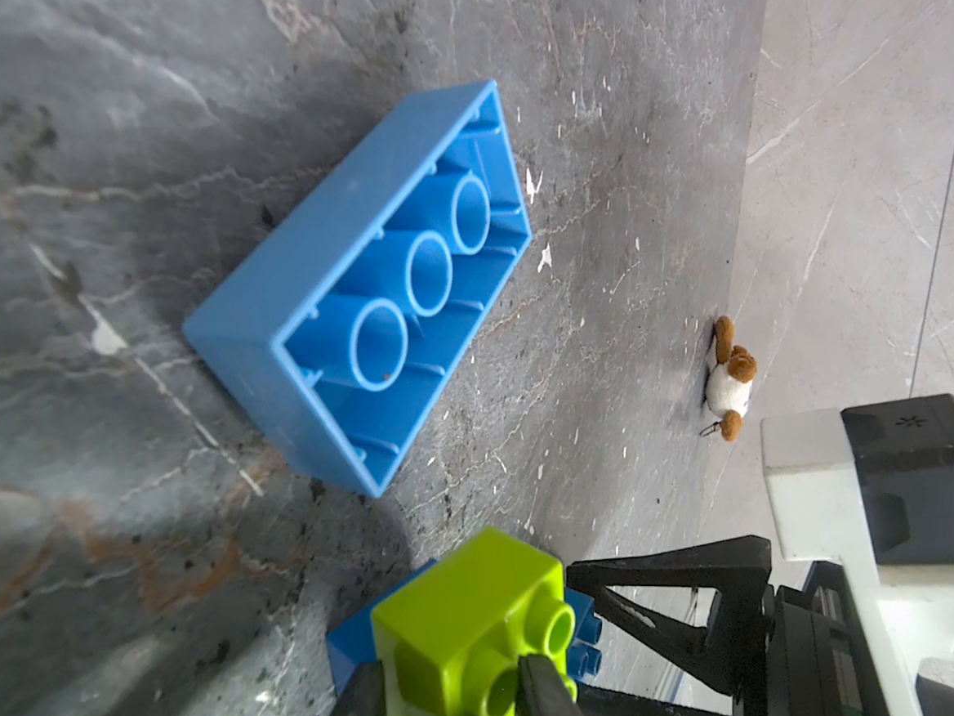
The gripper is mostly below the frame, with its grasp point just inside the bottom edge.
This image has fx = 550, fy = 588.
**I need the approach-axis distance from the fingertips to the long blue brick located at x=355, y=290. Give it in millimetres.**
18 mm.

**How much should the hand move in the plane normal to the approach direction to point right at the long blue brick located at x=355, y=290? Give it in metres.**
Left 0.014 m, up 0.063 m.

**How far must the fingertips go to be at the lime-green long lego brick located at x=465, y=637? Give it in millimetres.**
14 mm.

